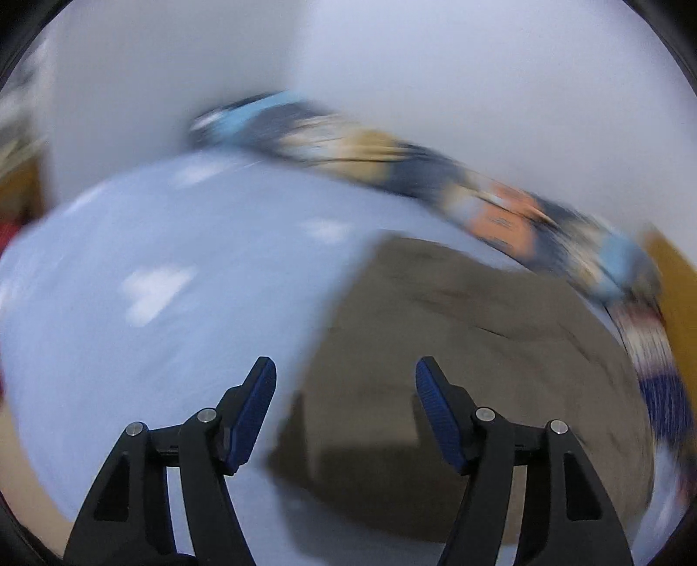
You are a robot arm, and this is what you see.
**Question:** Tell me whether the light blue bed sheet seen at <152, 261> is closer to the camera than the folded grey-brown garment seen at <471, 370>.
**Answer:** No

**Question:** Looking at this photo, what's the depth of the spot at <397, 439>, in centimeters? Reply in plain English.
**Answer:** From the lens, the spot at <397, 439> is about 12.4cm away.

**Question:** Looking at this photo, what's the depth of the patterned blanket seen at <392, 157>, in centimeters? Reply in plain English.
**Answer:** Along the camera's viewing axis, the patterned blanket seen at <392, 157> is 59.5cm out.

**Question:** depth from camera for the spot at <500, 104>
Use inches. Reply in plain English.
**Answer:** The spot at <500, 104> is at a depth of 27.8in.

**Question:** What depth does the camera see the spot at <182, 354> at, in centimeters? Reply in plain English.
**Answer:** Along the camera's viewing axis, the spot at <182, 354> is 19.9cm out.

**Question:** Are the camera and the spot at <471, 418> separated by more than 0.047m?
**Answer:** Yes

